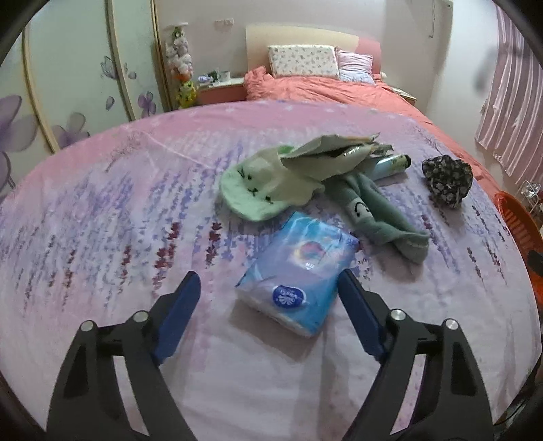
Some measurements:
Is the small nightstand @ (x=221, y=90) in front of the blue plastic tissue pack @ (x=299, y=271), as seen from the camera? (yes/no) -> no
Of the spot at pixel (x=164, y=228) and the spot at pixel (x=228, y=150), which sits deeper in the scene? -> the spot at pixel (x=228, y=150)
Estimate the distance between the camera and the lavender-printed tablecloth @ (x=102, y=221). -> approximately 17.9 cm
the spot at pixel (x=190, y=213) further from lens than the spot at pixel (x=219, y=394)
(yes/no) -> yes
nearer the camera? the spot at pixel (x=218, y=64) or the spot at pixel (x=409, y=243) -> the spot at pixel (x=409, y=243)
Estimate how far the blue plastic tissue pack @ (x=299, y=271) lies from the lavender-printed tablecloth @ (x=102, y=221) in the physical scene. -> approximately 21.7 cm
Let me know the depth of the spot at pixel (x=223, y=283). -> approximately 14.0 cm
